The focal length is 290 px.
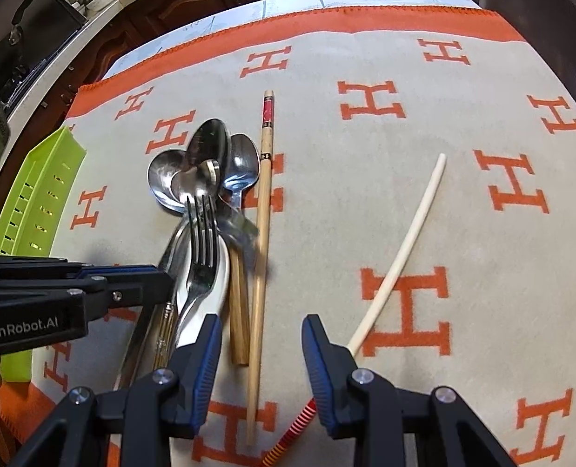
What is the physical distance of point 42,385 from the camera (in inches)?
6.17

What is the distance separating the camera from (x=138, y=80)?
1.039ft

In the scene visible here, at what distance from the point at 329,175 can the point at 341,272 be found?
2.38 inches

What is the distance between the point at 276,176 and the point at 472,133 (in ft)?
0.46

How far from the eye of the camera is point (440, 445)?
0.162 feet

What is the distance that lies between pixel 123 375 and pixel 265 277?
0.12 meters

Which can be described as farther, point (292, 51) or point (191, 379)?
point (292, 51)

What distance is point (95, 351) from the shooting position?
0.518 feet

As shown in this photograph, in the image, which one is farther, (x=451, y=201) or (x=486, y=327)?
(x=451, y=201)

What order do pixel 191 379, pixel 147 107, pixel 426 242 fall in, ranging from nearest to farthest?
pixel 191 379
pixel 426 242
pixel 147 107

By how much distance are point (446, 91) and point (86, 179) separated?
0.35 meters

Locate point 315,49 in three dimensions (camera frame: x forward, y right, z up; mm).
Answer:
(233, 31, 179)

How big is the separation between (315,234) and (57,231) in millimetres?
270

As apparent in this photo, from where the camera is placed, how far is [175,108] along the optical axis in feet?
0.82

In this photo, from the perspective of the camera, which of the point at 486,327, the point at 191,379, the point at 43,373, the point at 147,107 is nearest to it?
the point at 191,379

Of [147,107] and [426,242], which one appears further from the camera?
[147,107]

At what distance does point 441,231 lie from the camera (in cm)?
13.7

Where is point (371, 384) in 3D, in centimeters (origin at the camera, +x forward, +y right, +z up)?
(7.2, 2.5, -4.3)

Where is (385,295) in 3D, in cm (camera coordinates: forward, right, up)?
(13.1, 4.8, -3.0)

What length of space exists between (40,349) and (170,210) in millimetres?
193

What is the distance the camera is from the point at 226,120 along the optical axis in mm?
216

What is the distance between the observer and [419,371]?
0.11 m

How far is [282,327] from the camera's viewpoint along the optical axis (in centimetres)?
13.8
